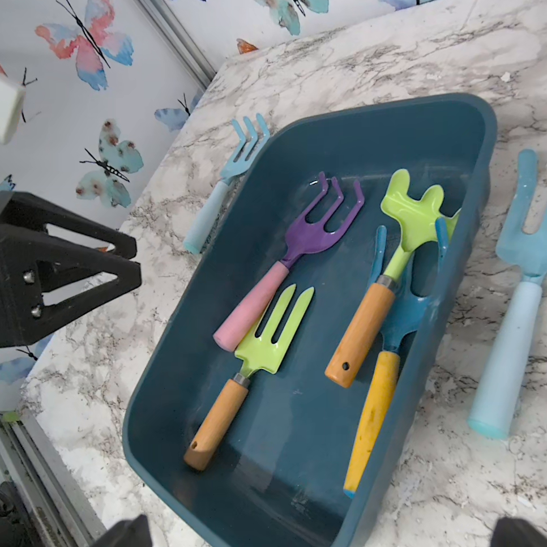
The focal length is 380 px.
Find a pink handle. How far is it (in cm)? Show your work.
Location: (248, 312)
Opposite edges: (220, 347), (284, 265)
Size in pixels = sqrt((284 - 220)^2 + (347 - 265)^2) = 104 px
Physical size: about 9.9 cm
Depth = focal length * physical size / size in pixels = 380 * 9.9 / 104 = 36.2 cm
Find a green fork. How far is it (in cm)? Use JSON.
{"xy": [259, 353], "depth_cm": 37.1}
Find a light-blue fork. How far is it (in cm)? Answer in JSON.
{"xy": [206, 213], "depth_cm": 50.2}
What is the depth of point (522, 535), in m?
0.09
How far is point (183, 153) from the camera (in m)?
0.68
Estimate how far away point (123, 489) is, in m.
0.41
